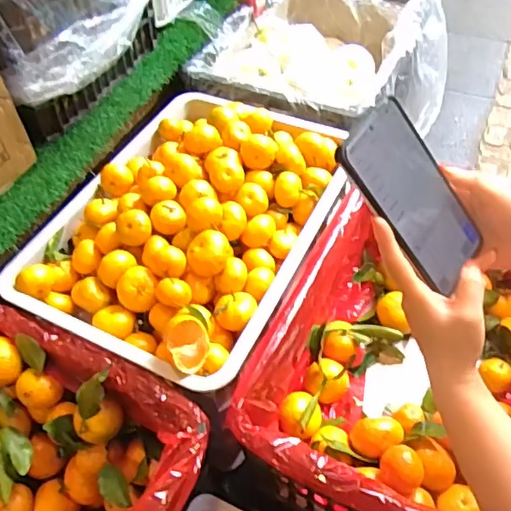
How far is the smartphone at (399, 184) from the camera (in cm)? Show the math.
Edges: (360, 120), (465, 264)
Physical size across the line of sight ≈ 14.3 cm
Size in the image = √((465 − 360)² + (264 − 120)²) = 178 px
Focal length ≈ 540 px
Distance from the camera = focal length × physical size / size in the image = 540 × 14.3 / 178 = 43.4 cm
